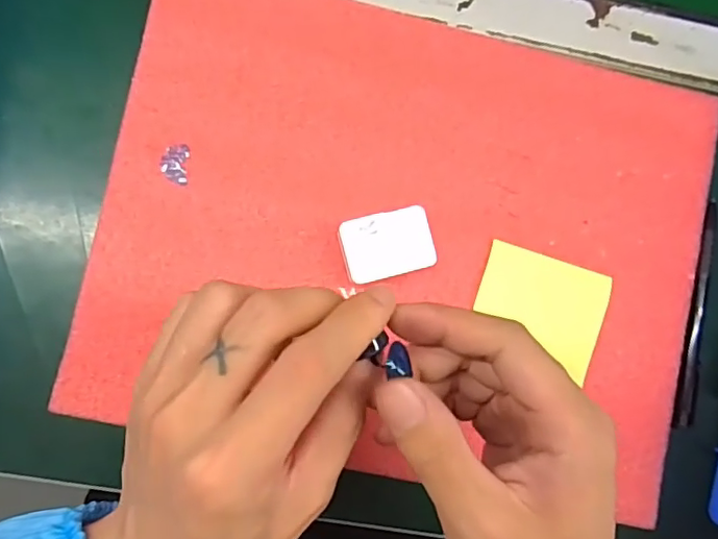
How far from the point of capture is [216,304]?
20.6cm

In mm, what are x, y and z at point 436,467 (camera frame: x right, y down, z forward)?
(26, 68, 201)

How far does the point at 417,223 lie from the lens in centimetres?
33.1

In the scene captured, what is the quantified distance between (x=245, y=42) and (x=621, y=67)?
233mm

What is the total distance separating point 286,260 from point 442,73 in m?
0.14

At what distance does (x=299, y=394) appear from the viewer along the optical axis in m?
0.19

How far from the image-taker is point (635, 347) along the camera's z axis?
35.2cm

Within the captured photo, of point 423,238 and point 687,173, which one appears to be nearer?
point 423,238

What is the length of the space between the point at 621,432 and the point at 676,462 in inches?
1.57

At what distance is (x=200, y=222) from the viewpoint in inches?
13.03

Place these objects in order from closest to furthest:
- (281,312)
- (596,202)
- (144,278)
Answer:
(281,312) < (144,278) < (596,202)

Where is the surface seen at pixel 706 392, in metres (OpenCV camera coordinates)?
(0.213, 0.076, 0.360)

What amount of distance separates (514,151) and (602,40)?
3.87 inches

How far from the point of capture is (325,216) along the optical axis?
13.35 inches

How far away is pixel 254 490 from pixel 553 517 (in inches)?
4.03

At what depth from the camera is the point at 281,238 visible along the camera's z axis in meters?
0.34

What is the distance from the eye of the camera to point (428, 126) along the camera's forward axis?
351 mm

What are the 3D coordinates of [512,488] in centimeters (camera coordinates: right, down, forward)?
(5.5, 7.9, 20.9)

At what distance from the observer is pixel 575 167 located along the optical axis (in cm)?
35.6

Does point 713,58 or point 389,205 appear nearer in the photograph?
point 389,205

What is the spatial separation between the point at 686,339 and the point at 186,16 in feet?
1.15

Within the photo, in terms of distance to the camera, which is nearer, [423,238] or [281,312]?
[281,312]

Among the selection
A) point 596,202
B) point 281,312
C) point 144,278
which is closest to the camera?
point 281,312
